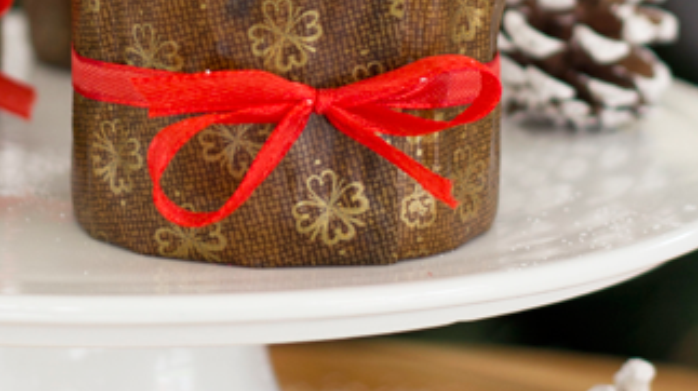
1. Could you work out the distance between the paper panettone mold located at 290,9 and the red ribbon bow located at 294,113?
The 3D distance between the paper panettone mold located at 290,9 and the red ribbon bow located at 294,113 comes to 1.7cm.
2. How long is it, the red ribbon bow located at 294,113?
At its longest, the red ribbon bow located at 294,113 measures roughly 7.0cm.
3. In this picture, how far from the camera is the paper panettone mold located at 290,9?
The camera sees the paper panettone mold located at 290,9 at a depth of 51.3cm.
4. What's the depth of the red ribbon bow located at 294,113 in this frame?
The z-distance from the camera to the red ribbon bow located at 294,113 is 51.0cm.
